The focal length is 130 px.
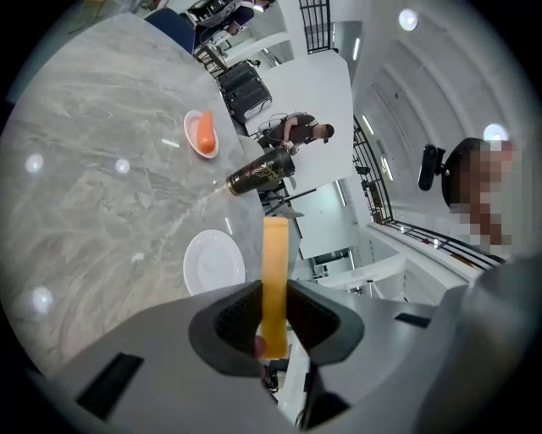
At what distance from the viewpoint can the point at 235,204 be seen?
1.212ft

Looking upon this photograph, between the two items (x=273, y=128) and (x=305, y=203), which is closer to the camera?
(x=273, y=128)

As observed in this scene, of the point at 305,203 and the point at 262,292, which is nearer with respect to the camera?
the point at 262,292

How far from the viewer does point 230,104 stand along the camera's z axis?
233.3 cm

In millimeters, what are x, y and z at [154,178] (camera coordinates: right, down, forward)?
(-184, -62, 156)

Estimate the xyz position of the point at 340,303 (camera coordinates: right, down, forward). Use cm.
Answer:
(4.1, 5.1, 6.3)

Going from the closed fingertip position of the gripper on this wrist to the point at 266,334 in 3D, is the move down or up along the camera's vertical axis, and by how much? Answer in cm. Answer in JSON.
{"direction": "down", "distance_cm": 5.4}

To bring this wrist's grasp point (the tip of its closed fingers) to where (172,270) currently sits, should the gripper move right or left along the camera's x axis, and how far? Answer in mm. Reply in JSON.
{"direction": "left", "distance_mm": 149}

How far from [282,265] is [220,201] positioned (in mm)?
259

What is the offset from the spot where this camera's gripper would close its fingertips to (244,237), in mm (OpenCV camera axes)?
(-84, 3, 247)

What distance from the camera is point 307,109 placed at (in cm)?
243.9

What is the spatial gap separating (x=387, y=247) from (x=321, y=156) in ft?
8.377

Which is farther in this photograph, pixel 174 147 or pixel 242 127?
pixel 242 127

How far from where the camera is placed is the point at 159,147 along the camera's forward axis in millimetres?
170

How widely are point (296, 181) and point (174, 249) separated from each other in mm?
2853

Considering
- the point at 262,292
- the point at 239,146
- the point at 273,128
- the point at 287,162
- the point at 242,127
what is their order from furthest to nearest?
the point at 242,127
the point at 273,128
the point at 239,146
the point at 287,162
the point at 262,292

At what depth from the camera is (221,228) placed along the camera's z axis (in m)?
0.281

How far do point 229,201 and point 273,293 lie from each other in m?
0.294

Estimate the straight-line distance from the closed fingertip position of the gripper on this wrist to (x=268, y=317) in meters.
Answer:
0.038

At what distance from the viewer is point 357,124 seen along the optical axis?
3361 mm

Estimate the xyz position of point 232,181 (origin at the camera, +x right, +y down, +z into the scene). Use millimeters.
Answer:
(-110, -103, 349)

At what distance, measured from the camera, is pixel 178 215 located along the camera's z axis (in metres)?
0.186

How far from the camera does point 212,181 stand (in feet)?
0.970

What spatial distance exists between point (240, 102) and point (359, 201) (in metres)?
4.352

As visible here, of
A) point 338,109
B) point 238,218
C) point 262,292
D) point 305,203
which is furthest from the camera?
point 305,203

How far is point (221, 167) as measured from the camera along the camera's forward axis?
1.159 ft

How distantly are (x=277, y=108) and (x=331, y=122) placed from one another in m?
1.372
